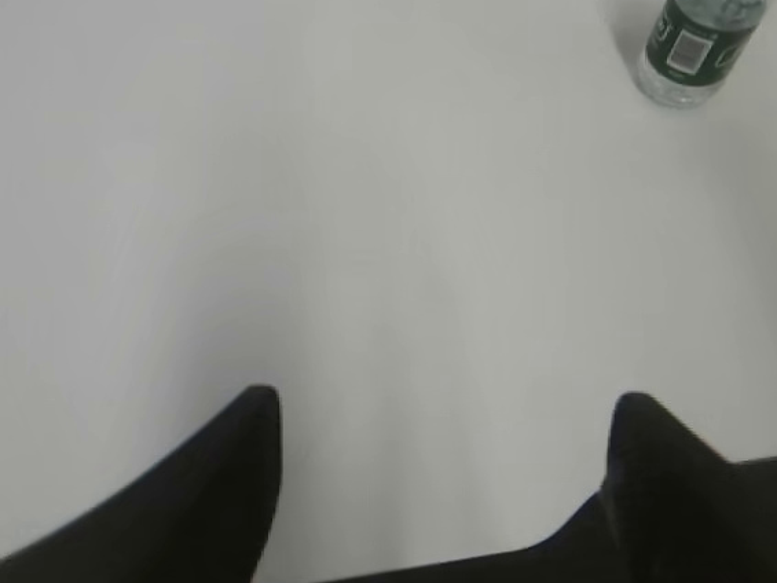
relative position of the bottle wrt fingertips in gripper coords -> right by 15.6 centimeters, up by 4.7 centimeters and forward by 33.7 centimeters
